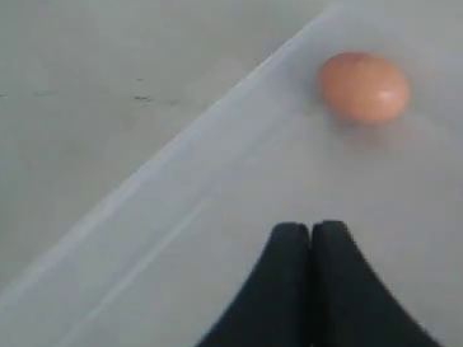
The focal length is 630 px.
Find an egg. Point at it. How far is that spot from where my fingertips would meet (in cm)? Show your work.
Where the fingertips would meet: pixel (309, 270), depth ~ 12.0 cm
Egg: pixel (364, 87), depth ~ 36.0 cm
Ahead = object depth - fingertip depth = 36.0 - 12.0 = 24.0 cm
Right of the fingertips ~ 3.5 cm
Down from the fingertips ~ -3.8 cm
Straight-line distance = sqrt(ahead**2 + right**2 + down**2) = sqrt(24.0**2 + 3.5**2 + (-3.8)**2) = 24.5 cm
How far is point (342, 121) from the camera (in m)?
0.398
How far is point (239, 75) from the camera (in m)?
0.439
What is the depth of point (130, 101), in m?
0.442
